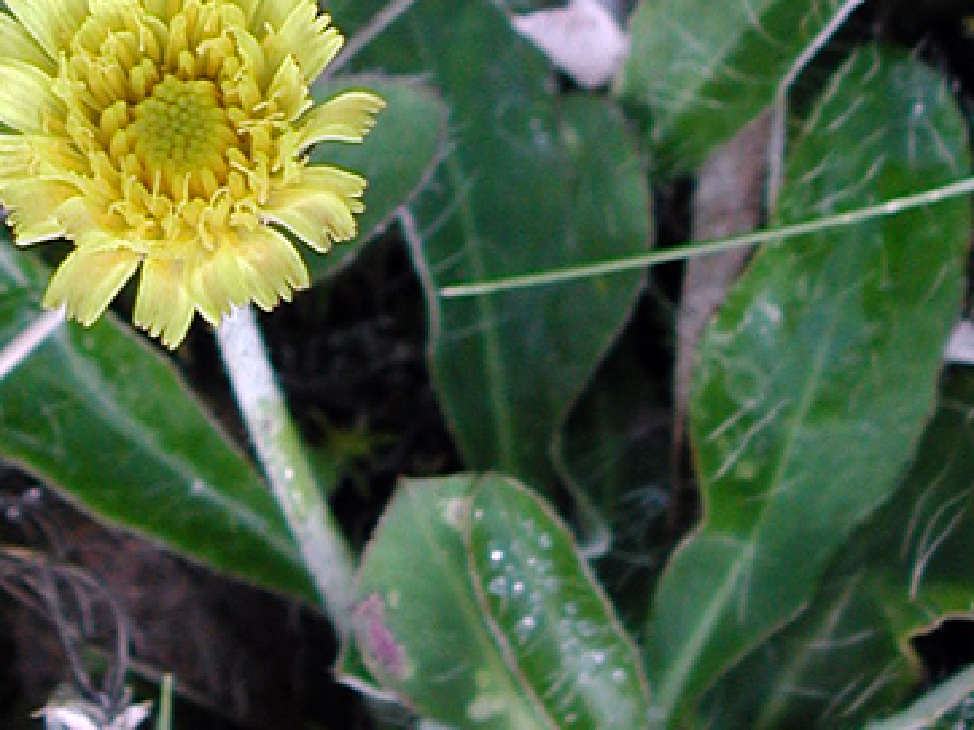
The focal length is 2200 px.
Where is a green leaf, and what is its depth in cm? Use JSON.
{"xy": [813, 373], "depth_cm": 14.1}
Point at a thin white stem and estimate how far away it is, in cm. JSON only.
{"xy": [289, 464], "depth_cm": 13.4}
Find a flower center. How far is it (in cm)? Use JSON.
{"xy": [181, 127], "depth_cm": 11.5}
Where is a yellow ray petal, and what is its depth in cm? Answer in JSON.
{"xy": [90, 281], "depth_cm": 11.5}
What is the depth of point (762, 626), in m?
0.14
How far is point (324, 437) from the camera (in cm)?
15.3
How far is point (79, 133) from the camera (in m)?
0.12
